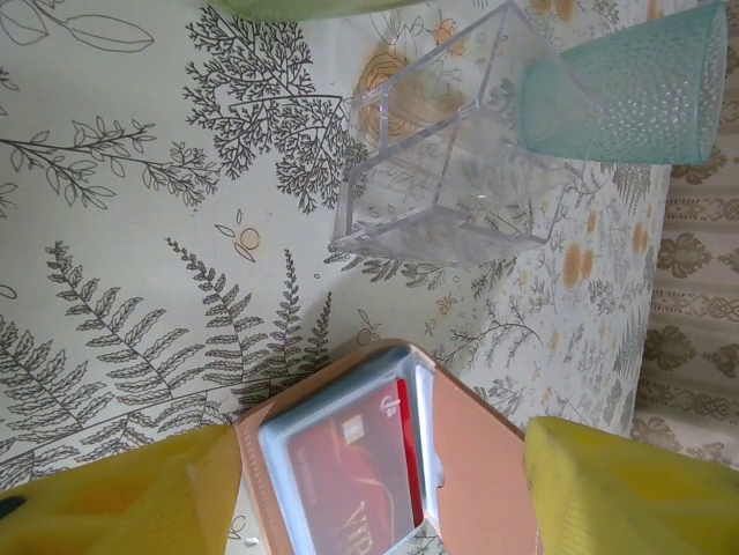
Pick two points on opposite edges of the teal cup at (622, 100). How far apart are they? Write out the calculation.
True size ~ 6.8 cm
Opposite edges: (622, 29), (622, 162)
Apparent size = 162 - 29 = 133 px
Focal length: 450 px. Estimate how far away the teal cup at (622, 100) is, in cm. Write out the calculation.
Depth = focal length * true size / apparent size = 450 * 6.8 / 133 = 23.0 cm
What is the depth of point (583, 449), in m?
0.07
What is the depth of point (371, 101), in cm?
17.4
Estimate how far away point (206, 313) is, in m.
0.15
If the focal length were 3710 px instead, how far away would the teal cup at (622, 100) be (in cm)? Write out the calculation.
Depth = focal length * true size / apparent size = 3710 * 6.8 / 133 = 189.7 cm
